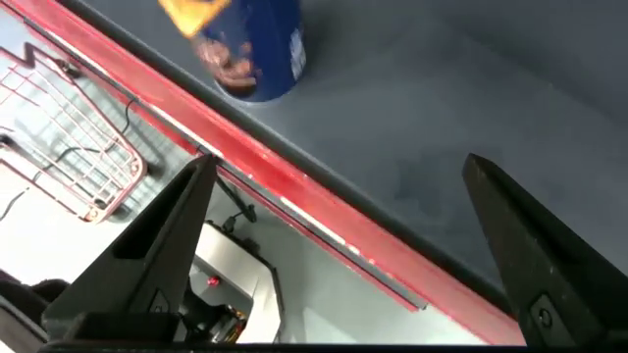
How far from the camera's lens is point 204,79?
0.738 ft

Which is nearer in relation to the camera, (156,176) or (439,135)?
(439,135)

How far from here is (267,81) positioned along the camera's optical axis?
0.189 meters

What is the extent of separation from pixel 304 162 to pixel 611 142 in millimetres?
197

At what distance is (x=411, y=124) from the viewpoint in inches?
8.21

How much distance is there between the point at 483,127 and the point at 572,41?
0.092 meters

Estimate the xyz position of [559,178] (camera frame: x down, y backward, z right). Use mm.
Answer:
(1, -199, 156)

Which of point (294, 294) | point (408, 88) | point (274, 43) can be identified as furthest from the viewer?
point (294, 294)

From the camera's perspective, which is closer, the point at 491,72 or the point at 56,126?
the point at 491,72

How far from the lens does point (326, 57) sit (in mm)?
220

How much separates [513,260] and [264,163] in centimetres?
15.9

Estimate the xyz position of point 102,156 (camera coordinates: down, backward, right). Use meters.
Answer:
(-0.088, -1.335, -0.863)

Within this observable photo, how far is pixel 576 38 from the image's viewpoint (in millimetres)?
218

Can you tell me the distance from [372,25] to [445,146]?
3.88 inches

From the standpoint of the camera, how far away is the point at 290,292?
1129 mm

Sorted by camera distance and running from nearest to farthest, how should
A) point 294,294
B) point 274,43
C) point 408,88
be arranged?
point 274,43 < point 408,88 < point 294,294

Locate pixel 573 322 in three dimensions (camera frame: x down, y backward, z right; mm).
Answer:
(31, -68, 56)

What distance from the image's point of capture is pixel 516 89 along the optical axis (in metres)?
0.212

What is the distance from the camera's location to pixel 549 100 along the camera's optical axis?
209 mm

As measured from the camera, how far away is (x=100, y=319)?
6.2cm

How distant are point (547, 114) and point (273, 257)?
1.035 m

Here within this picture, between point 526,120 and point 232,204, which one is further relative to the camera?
point 232,204

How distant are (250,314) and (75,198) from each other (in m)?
0.887
